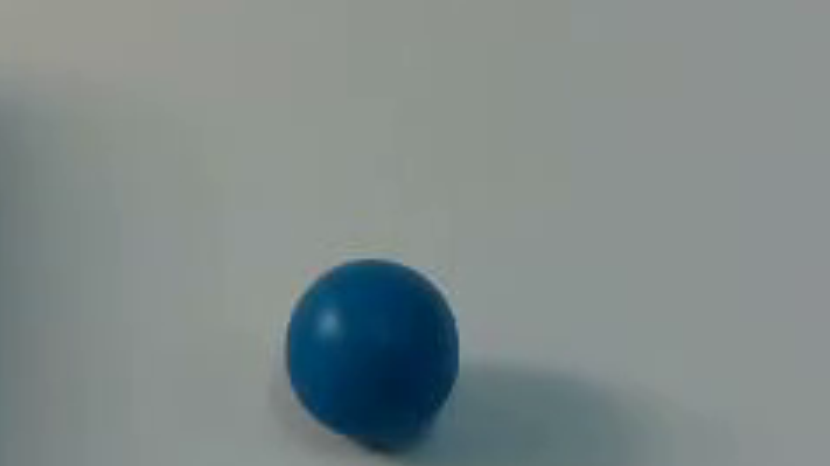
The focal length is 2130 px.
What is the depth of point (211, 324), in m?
0.563
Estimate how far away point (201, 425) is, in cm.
53.8
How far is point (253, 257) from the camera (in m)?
0.581
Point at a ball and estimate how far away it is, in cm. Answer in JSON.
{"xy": [372, 352], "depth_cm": 50.3}
